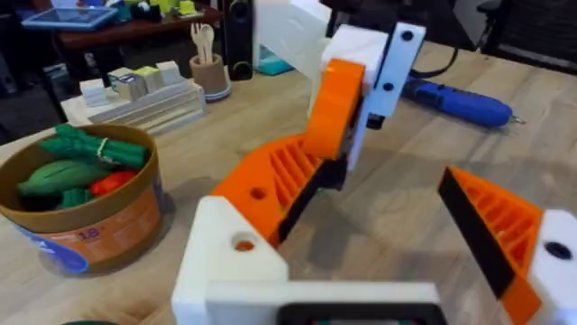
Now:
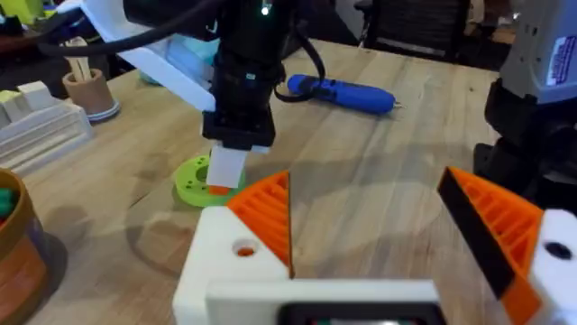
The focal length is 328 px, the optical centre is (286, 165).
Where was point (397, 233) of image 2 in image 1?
hidden
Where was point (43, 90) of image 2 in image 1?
[175, 69]
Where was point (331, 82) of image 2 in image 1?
[438, 87]
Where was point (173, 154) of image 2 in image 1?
[271, 139]
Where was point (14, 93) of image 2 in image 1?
[153, 69]
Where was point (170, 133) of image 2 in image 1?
[271, 119]
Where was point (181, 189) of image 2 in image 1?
hidden
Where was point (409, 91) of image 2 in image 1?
[531, 106]
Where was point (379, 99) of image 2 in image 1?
[492, 111]
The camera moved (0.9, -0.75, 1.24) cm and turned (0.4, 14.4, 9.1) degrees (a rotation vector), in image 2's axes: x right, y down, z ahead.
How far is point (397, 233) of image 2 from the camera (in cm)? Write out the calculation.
Same point in image 1: hidden, so can't triangulate
Depth by eye: about 37.7 cm
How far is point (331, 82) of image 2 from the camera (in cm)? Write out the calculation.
Same point in image 1: (438, 87)
Lens distortion: small
With the camera's turn undone = (438, 87) rotated by (-0.4, -14.4, -9.1) degrees = (334, 80)
Disparity in x = 334 - 331 = 3 px, too small to triangulate
Depth by eye: about 61.2 cm
